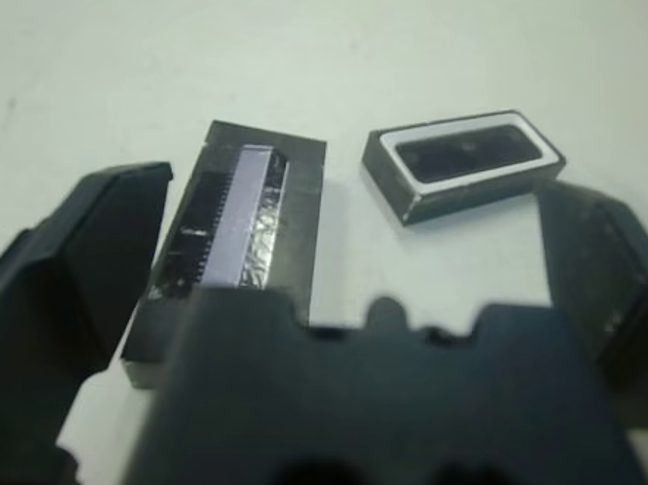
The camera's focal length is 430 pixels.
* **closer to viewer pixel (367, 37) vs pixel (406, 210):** Pixel (406, 210).
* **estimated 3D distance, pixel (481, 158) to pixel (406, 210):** 0.055 meters.
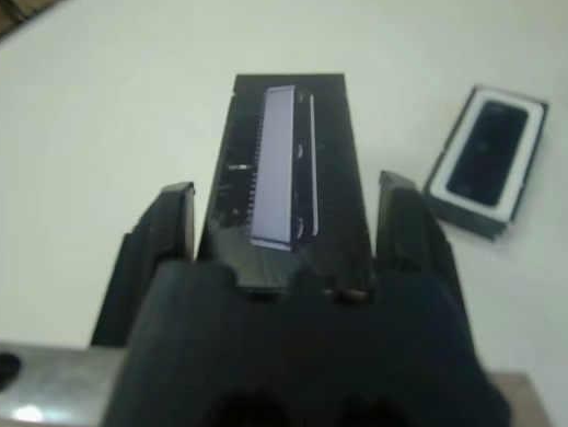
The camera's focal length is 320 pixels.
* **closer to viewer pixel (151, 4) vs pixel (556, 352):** Pixel (556, 352).
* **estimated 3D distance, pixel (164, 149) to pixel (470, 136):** 0.223 meters.
